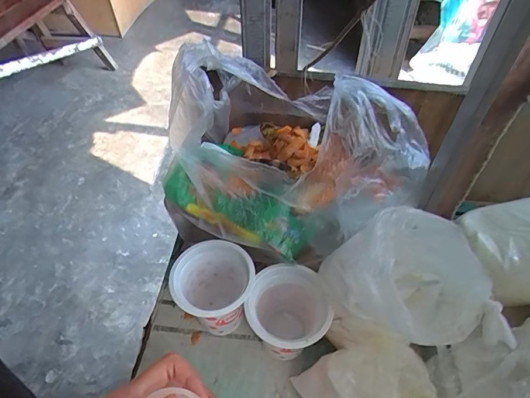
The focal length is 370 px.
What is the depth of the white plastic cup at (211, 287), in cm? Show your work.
Edge pixels: (213, 240), (214, 335)
True size ≈ 8.8 cm
Size in the image = √((214 - 213)² + (335 - 240)²) = 95 px
Depth = focal length × true size / size in the image = 370 × 8.8 / 95 = 34.3 cm
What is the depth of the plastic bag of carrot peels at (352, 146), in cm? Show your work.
Edge pixels: (172, 152), (429, 152)
True size ≈ 22.4 cm
Size in the image = 429 - 172 = 257 px
Depth = focal length × true size / size in the image = 370 × 22.4 / 257 = 32.2 cm
